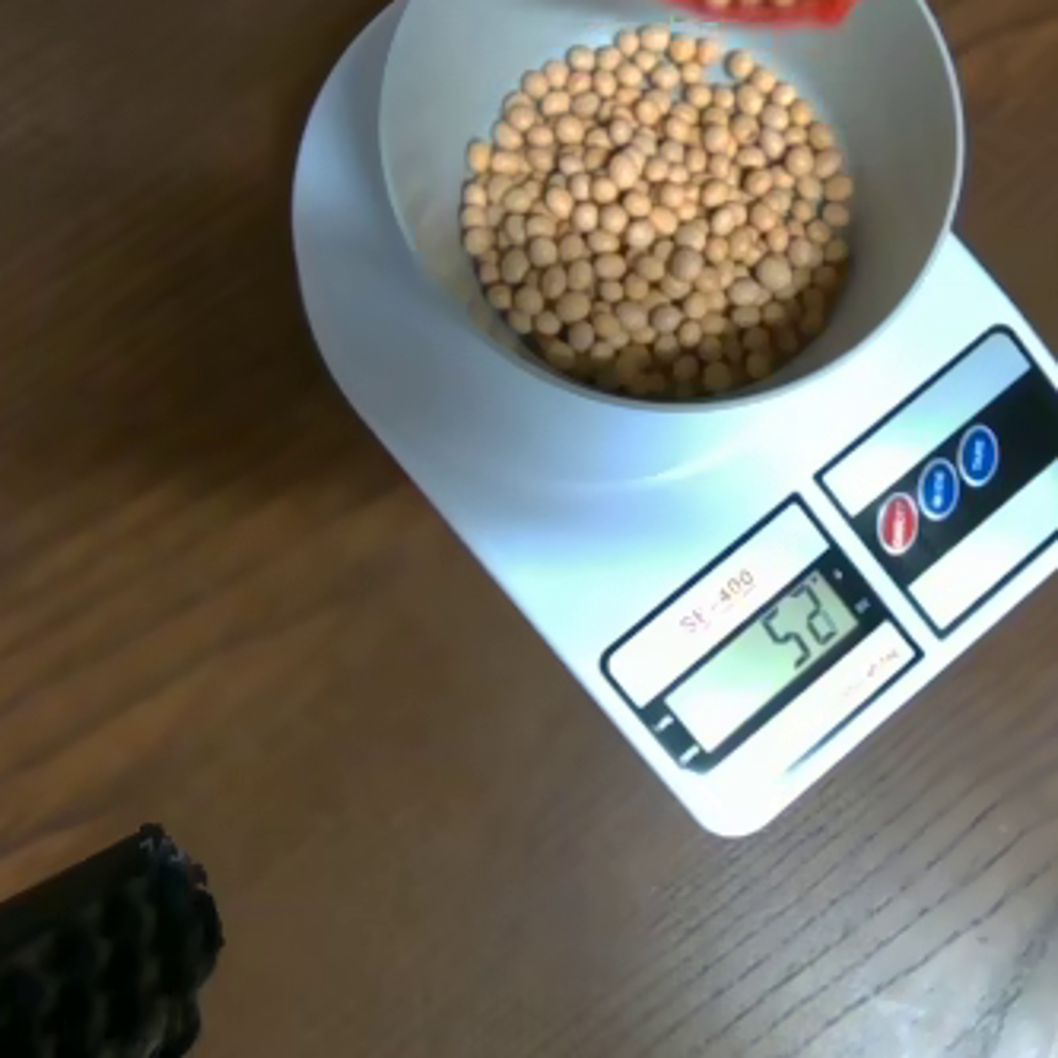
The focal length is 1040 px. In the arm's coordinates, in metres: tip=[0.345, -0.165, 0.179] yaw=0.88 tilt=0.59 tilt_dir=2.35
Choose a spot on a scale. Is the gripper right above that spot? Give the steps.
Scale: pixel (576, 541)
Going straight down, the gripper lands at: (627, 763)
Gap right in the image: about -0.014 m
Gap up in the image: about 0.056 m
Image right, in the arm's axes = (cos(yaw), sin(yaw)) = (cos(0.88), sin(0.88)) = (0.637, 0.771)
Image up, in the arm's axes = (-sin(yaw), cos(yaw)) = (-0.771, 0.637)
Move = gap right * image right + gap up * image up = -0.014 * (0.637, 0.771) + 0.056 * (-0.771, 0.637) = (-0.052, 0.025) m
New position = tip + move = (0.345, -0.165) + (-0.052, 0.025) = (0.293, -0.140) m
Length of the move = sqrt((-0.052)^2 + 0.025^2) = 0.058 m
Lined up (within 0.02 m)? 0.058 >= 0.02, so no
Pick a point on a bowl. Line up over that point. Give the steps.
Bowl: pixel (913, 147)
Going straight down, the gripper lands at: (627, 763)
Gap right in the image: about 0.059 m
Gap up in the image: about 0.139 m
Image right, in the arm's axes = (cos(yaw), sin(yaw)) = (cos(0.88), sin(0.88)) = (0.637, 0.771)
Image up, in the arm's axes = (-sin(yaw), cos(yaw)) = (-0.771, 0.637)
Move = gap right * image right + gap up * image up = 0.059 * (0.637, 0.771) + 0.139 * (-0.771, 0.637) = (-0.070, 0.134) m
New position = tip + move = (0.345, -0.165) + (-0.070, 0.134) = (0.275, -0.031) m
Length of the move = sqrt((-0.070)^2 + 0.134^2) = 0.151 m
Lined up before the move (within 0.02 m)? 0.151 >= 0.02, so no
